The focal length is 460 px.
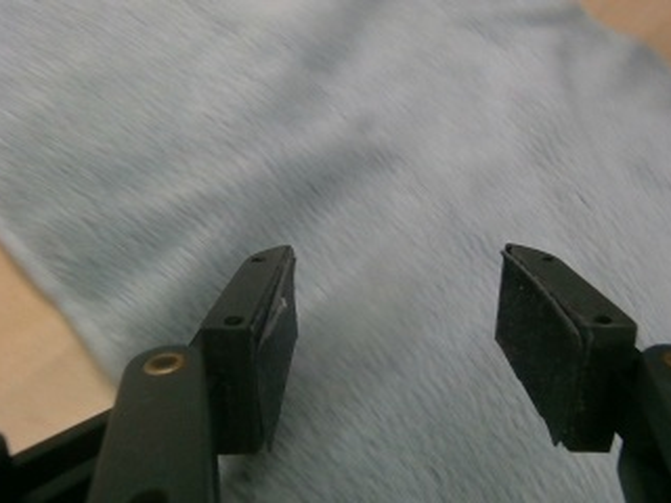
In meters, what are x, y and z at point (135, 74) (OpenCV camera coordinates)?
(-0.078, -0.069, 0.179)

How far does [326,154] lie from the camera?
179mm

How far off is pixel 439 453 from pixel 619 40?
307mm

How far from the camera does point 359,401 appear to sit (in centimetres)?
12.9

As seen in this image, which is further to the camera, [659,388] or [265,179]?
[265,179]

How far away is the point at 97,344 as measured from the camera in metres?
0.122

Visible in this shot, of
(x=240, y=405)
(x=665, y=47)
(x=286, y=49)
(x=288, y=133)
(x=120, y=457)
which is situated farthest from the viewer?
(x=665, y=47)

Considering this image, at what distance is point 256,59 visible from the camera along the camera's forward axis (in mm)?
201

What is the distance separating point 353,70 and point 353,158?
5.8 cm

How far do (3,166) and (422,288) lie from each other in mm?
139

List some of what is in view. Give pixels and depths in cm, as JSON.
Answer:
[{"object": "cloth", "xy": [414, 158], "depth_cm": 18.9}]

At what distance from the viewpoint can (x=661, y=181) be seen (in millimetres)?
221

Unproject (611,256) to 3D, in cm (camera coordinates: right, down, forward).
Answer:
(11.5, 0.2, 18.4)

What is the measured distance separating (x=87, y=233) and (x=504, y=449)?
139mm

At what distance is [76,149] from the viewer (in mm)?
154

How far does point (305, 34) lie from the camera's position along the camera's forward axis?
0.220 metres

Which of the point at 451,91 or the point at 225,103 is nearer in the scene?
the point at 225,103

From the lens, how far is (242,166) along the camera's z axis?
16.6 cm
